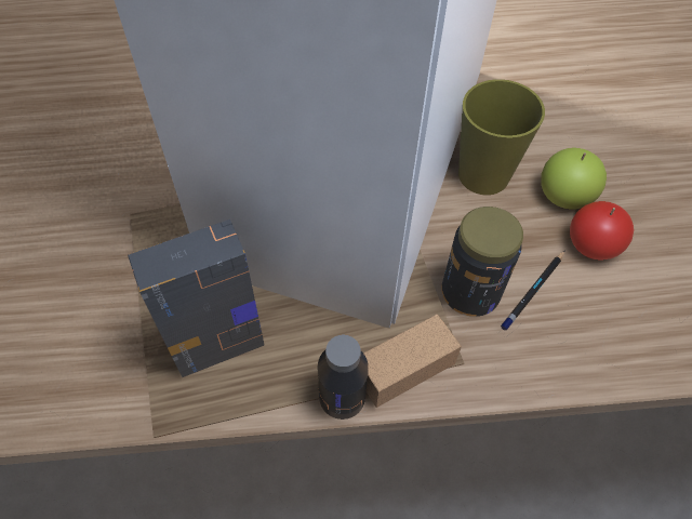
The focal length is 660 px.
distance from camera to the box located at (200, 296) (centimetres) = 56.4
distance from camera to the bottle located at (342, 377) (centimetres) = 57.6
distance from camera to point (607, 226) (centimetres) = 71.1
